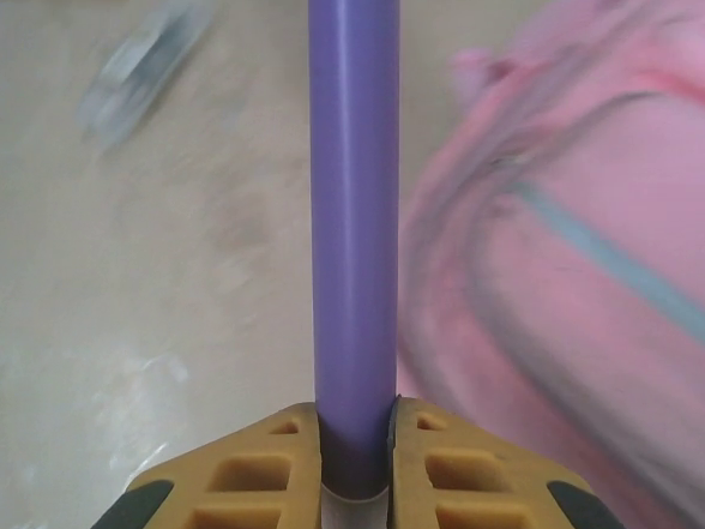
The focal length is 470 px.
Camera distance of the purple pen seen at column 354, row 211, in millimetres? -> 83 millimetres
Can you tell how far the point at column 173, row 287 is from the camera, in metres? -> 0.279 metres
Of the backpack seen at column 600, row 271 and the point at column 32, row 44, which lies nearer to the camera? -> the backpack seen at column 600, row 271
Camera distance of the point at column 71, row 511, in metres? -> 0.231 metres
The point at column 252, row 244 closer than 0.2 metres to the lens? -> no
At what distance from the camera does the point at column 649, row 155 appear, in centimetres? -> 19.4 centimetres
